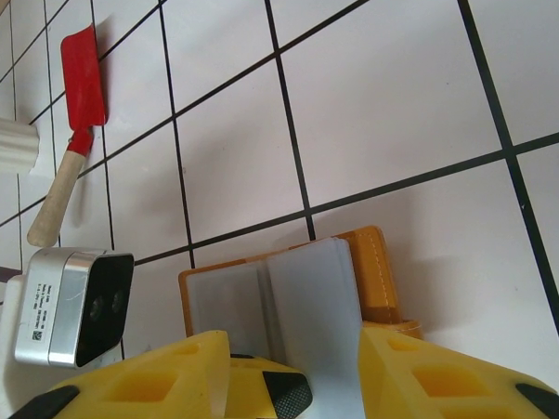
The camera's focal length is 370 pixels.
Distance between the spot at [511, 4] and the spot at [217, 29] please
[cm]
17.9 centimetres.
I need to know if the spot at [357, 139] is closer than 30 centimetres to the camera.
Yes.
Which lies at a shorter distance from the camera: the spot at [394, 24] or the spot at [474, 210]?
The spot at [474, 210].
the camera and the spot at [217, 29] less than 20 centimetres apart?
No.
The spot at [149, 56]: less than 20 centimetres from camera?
No.
